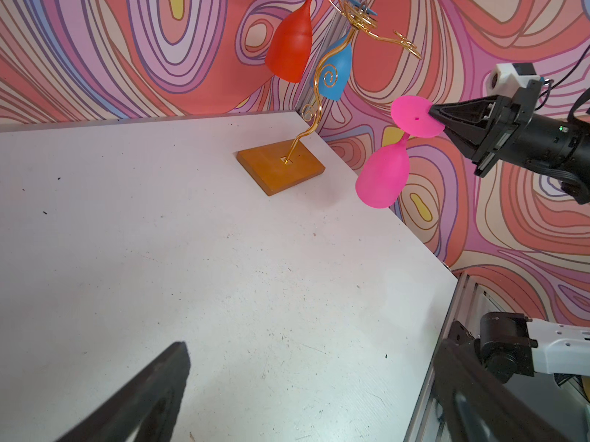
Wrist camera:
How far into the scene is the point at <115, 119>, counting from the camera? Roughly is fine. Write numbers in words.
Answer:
Fifty-two centimetres.
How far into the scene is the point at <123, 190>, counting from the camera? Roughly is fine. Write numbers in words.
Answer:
Forty-two centimetres.
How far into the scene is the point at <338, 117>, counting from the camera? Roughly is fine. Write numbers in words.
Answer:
Eighty-three centimetres.
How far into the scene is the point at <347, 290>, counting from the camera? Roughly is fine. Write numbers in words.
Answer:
Forty-eight centimetres.
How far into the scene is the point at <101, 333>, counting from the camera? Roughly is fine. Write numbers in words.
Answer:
Thirty centimetres.
